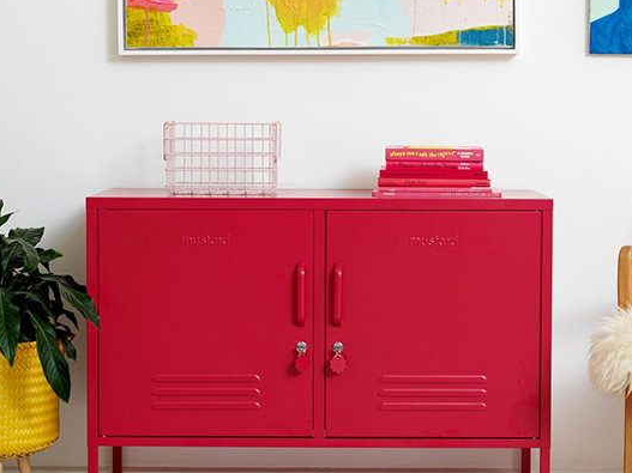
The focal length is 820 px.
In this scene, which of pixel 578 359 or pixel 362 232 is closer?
pixel 362 232

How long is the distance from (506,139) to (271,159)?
678 millimetres

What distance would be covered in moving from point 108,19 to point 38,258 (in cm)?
77

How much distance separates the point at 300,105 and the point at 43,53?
75 centimetres

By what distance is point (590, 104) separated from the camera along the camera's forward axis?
2.34 meters

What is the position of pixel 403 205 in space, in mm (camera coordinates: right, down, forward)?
(214, -76, 1995)

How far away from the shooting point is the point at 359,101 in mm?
2352

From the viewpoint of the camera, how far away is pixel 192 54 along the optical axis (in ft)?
7.58

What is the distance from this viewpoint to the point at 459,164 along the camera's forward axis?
2.10 m

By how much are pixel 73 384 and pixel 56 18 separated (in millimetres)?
1067

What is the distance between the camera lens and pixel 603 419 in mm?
2402

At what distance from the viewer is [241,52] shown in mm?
2318

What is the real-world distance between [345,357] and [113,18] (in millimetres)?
1174

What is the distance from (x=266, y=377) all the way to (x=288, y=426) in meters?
0.14

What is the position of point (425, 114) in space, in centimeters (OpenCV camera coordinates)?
(31, -35, 235)

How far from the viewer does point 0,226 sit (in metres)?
2.24

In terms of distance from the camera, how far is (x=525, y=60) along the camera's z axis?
7.67 ft

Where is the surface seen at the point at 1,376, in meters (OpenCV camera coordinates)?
(-0.78, 0.35, 2.02)

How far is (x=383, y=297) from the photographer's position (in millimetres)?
2014

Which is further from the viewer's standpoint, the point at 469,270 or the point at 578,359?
the point at 578,359
